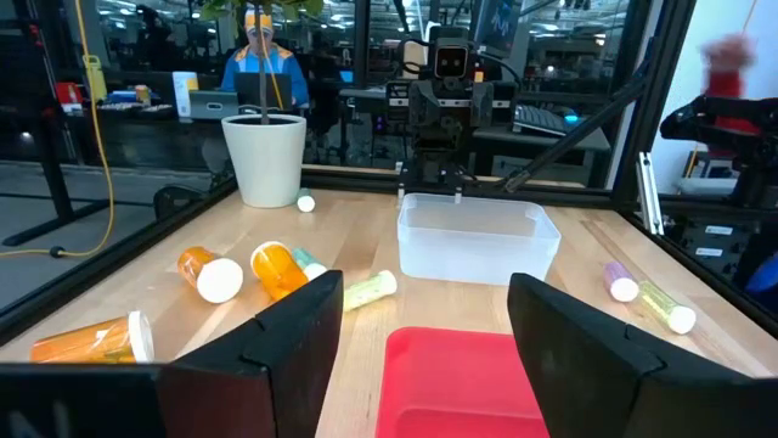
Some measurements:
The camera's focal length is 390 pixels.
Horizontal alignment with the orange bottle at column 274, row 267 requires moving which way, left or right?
Left.

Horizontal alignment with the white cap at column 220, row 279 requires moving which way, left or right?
Left.

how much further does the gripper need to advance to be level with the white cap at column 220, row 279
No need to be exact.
Roughly 26 cm.

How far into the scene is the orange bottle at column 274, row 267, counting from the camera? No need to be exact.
Roughly 42 cm.

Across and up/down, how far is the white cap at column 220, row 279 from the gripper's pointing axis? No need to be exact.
Left by 19 cm and down by 13 cm.

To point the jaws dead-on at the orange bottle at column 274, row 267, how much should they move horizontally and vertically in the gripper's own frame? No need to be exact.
Left by 14 cm and down by 13 cm.

